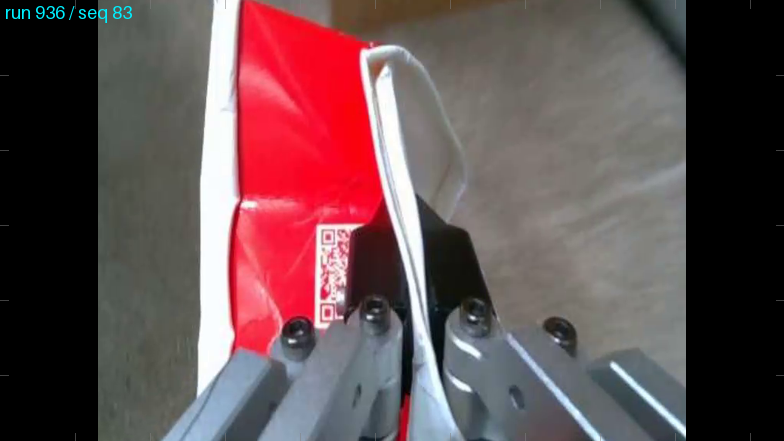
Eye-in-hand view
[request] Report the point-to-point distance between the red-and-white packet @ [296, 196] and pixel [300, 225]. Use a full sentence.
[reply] Measured in 3D, the distance from the red-and-white packet @ [296, 196] to pixel [300, 225] is 1.0 centimeters.
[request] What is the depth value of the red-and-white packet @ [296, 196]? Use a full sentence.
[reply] The photo places the red-and-white packet @ [296, 196] at a depth of 14.8 centimeters.
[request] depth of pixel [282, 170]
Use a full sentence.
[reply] Pixel [282, 170] has a depth from the camera of 14.7 centimeters.
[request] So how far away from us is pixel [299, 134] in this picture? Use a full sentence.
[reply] The photo places pixel [299, 134] at a depth of 14.7 centimeters.
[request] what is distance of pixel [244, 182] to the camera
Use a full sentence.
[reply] In this image, the depth of pixel [244, 182] is roughly 14.6 centimeters.
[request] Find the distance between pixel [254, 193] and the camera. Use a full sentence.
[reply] Pixel [254, 193] lies at roughly 14.7 centimeters from the camera.
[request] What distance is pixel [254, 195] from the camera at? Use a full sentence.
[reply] The distance between the camera and pixel [254, 195] comes out to 14.7 centimeters.
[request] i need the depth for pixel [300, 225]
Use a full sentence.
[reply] The camera is separated from pixel [300, 225] by 14.4 centimeters.
